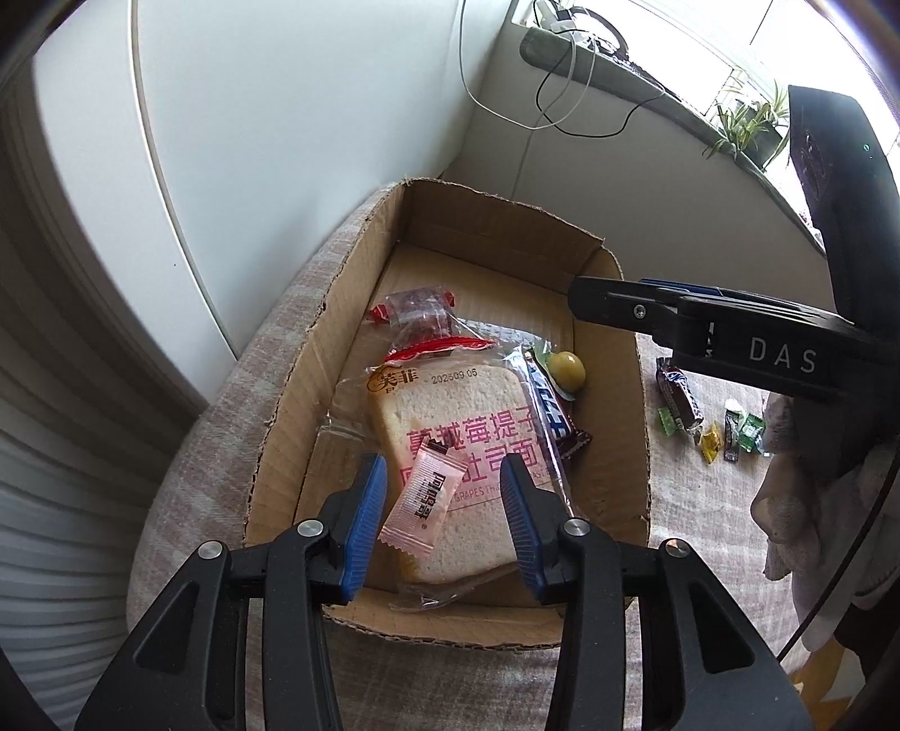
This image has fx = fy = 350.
The small pink packet at pixel (410, 529) has a depth from the camera of 0.13 m.
The width of the small pink packet at pixel (410, 529) is 0.02 m.
The camera's distance to the yellow ball sweet at pixel (567, 369) comes out to 0.22 m.
Seen from the camera, the cardboard box at pixel (507, 260) lies at a depth of 0.26 m.
